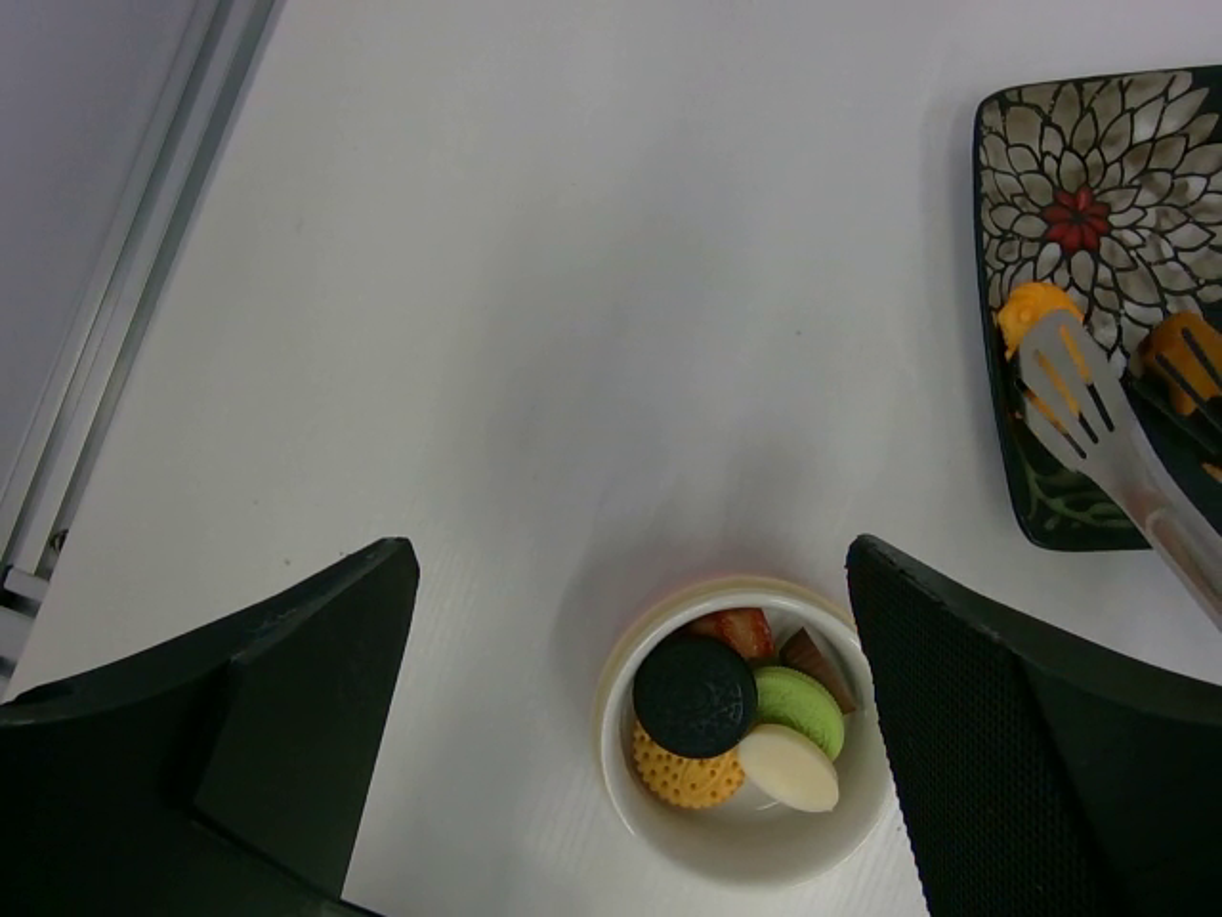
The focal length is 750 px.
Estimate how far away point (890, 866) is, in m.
0.316
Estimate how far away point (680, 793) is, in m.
0.291
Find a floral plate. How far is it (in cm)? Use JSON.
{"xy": [1096, 170], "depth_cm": 31.3}
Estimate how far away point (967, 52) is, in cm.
32.8
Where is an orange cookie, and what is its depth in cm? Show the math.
Location: (680, 782)
Opposite edges: (635, 758), (738, 787)
Size in the image = sqrt((738 - 635)^2 + (787 - 758)^2) = 107 px
Physical size ≈ 4.1 cm
Depth = focal length * physical size / size in the image = 750 * 4.1 / 107 = 28.7 cm
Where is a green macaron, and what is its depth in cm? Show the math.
Location: (795, 702)
Opposite edges: (757, 684), (843, 730)
Size in the image = sqrt((843 - 757)^2 + (730 - 684)^2) = 98 px
Physical size ≈ 3.5 cm
Depth = focal length * physical size / size in the image = 750 * 3.5 / 98 = 26.8 cm
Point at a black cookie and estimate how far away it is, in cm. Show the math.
Location: (694, 686)
Opposite edges: (634, 697), (755, 697)
Size in the image = 755 - 634 = 121 px
Physical size ≈ 4.4 cm
Depth = focal length * physical size / size in the image = 750 * 4.4 / 121 = 27.3 cm
